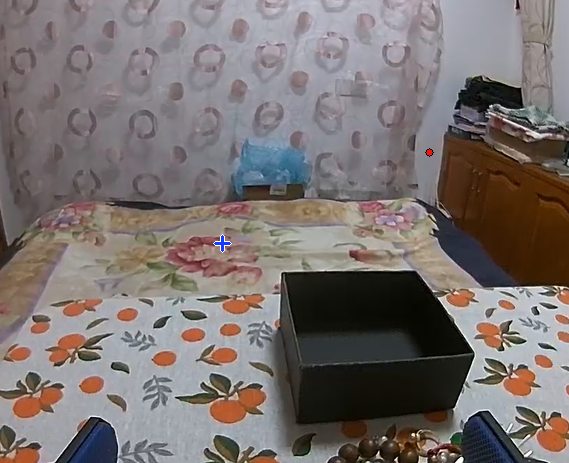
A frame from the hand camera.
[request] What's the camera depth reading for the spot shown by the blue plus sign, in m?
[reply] Approximately 1.29m
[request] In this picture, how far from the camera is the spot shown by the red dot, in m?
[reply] Approximately 2.32m
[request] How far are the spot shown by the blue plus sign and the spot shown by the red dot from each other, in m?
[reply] Approximately 1.52m
